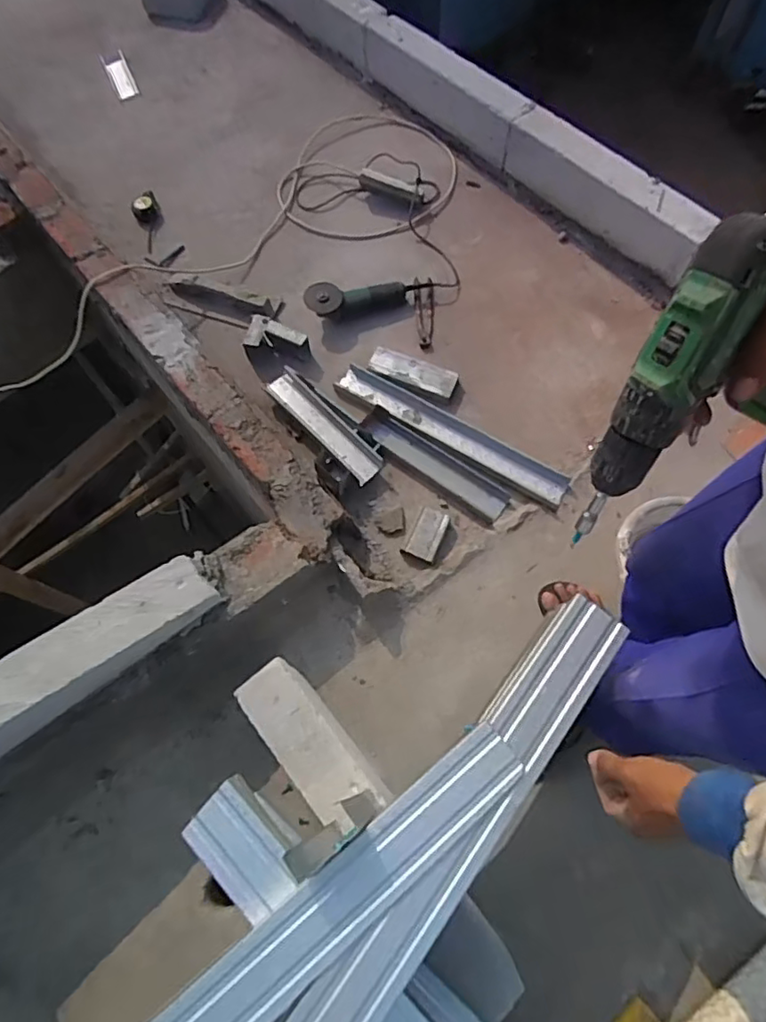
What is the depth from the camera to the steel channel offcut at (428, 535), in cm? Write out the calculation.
Edge pixels: (440, 508), (415, 559)
Physical size parallel to the image plane ≈ 12.2 cm
Size in the image = sqrt((440 - 415)^2 + (559 - 508)^2) = 57 px
Focal length ≈ 600 px
Depth = focal length * physical size / size in the image = 600 * 12.2 / 57 = 128.4 cm
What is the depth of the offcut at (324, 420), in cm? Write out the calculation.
Edge pixels: (277, 377), (375, 476)
Physical size parallel to the image plane ≈ 33.2 cm
Size in the image = sqrt((375 - 277)^2 + (476 - 377)^2) = 139 px
Depth = focal length * physical size / size in the image = 600 * 33.2 / 139 = 143.3 cm
